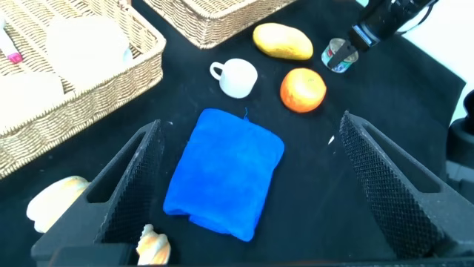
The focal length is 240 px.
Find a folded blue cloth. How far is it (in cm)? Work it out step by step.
Pixel: (225, 172)
Edges: (183, 153), (270, 184)
Size in pixels = sqrt((270 - 183)^2 + (184 - 153)^2) = 92 px
Real size ≈ 11.7 cm
Distance from the camera = focal length * real size / size in pixels = 240 * 11.7 / 92 = 30.5 cm
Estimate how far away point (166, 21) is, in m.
0.442
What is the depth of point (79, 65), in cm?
30.9
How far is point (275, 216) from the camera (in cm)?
31.1
